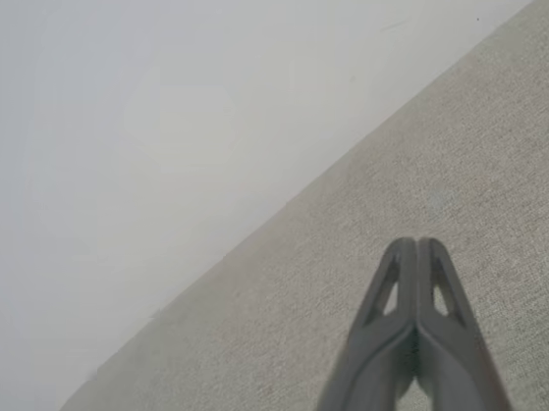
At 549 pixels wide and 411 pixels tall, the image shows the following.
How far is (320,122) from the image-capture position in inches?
24.23

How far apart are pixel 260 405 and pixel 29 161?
506mm

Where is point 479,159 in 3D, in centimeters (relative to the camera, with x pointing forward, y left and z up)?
(24.6, -10.9, 2.4)

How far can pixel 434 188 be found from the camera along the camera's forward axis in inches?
10.37

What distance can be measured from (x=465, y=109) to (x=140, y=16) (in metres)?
0.410

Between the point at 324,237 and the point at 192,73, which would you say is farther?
the point at 192,73

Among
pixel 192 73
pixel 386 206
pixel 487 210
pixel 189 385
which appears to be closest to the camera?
pixel 487 210

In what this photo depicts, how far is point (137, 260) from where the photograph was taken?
745mm

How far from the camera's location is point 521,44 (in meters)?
0.287

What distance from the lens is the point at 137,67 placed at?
1.976 feet

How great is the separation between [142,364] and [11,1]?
0.389 m

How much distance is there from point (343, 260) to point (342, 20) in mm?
348

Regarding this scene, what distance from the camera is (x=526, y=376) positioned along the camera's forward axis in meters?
0.161

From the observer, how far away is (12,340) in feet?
2.628

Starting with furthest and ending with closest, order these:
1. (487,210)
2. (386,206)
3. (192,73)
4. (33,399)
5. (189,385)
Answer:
(33,399) > (192,73) > (189,385) > (386,206) > (487,210)

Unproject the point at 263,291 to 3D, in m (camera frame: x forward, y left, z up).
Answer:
(0.366, 0.006, -0.062)

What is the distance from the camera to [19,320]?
2.546 ft

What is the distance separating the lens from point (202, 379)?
0.364 metres

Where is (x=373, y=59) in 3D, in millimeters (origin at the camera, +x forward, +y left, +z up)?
(564, -115, 175)

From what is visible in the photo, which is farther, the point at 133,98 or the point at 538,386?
the point at 133,98

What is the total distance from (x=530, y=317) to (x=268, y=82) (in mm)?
477

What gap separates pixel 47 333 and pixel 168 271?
0.199 m

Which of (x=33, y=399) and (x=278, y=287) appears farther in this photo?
(x=33, y=399)
